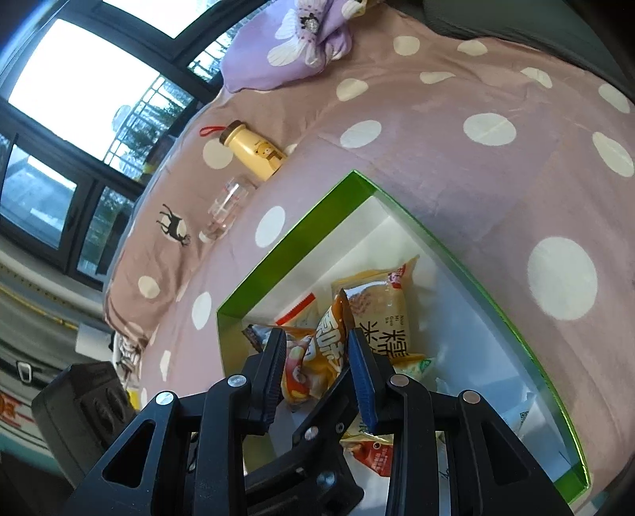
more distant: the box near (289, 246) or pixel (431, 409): the box near (289, 246)
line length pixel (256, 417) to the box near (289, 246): 0.170 meters
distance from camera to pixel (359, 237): 0.241 meters
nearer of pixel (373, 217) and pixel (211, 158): pixel (373, 217)
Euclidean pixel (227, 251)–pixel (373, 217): 0.301 meters
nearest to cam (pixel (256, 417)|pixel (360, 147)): pixel (256, 417)
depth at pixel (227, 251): 0.434 meters
